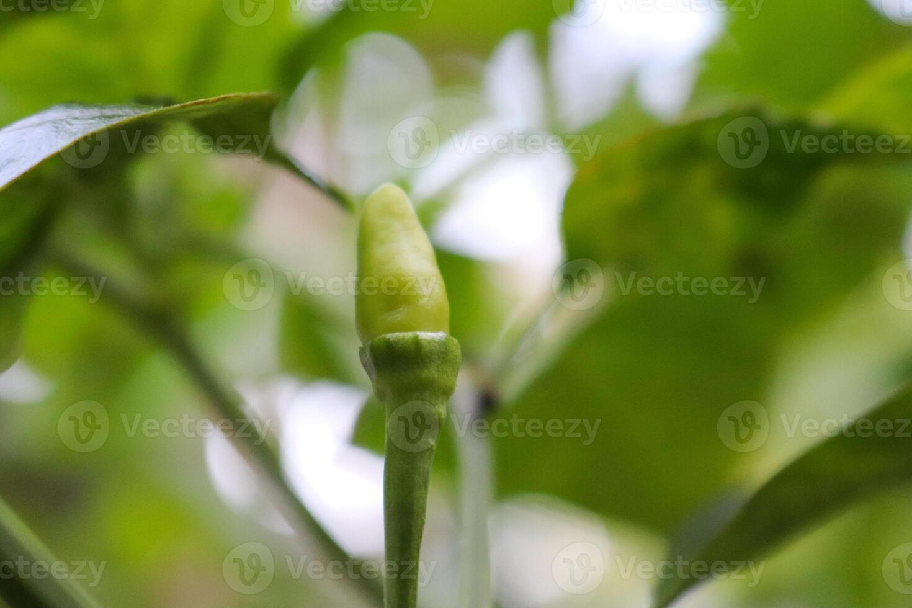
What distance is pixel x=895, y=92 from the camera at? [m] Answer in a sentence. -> That's 0.165 metres.
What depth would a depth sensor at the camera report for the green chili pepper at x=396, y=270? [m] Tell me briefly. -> Looks like 0.120 metres.
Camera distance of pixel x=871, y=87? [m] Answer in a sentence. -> It's about 0.165 metres away.
